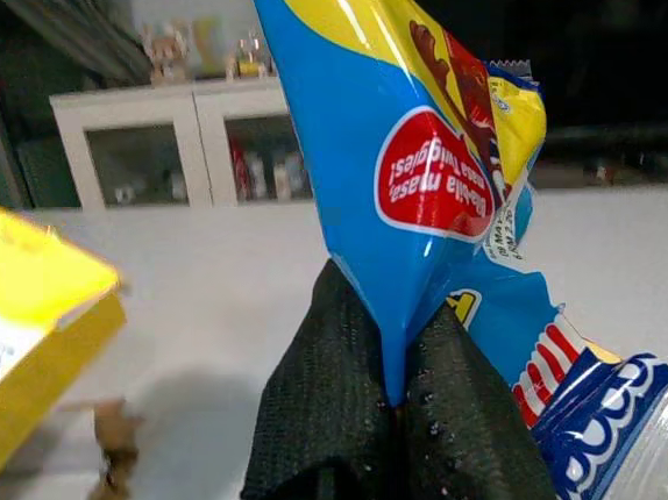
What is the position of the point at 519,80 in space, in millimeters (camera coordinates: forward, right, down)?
(148, 60, -54)

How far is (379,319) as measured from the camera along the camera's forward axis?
0.070m

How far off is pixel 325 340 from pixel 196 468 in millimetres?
213

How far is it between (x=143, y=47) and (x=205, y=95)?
17.04 inches

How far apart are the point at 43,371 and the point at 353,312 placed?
157 mm

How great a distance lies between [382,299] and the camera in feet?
0.231

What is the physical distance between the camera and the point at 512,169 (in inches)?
5.05

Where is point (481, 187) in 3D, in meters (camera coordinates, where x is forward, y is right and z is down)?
(0.086, 0.027, -0.011)

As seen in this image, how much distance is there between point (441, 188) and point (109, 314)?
175mm

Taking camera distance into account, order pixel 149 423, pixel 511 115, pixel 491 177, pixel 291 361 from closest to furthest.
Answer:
pixel 291 361 < pixel 491 177 < pixel 511 115 < pixel 149 423

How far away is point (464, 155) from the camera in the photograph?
83 millimetres

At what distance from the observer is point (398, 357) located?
68mm

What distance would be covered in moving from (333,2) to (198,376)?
0.931ft

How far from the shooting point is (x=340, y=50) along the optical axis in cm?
8.3

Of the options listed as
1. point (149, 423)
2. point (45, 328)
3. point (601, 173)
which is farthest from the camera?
point (601, 173)

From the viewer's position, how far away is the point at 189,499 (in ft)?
0.743

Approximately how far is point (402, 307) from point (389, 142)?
0.027 meters

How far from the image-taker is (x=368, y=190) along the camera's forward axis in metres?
0.076

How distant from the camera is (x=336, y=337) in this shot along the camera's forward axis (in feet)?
0.224

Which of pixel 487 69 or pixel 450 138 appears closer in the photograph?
pixel 450 138

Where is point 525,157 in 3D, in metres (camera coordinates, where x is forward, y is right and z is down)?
(0.135, 0.055, -0.027)

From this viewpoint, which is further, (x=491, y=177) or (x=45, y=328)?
(x=45, y=328)

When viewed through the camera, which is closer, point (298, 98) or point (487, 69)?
point (298, 98)
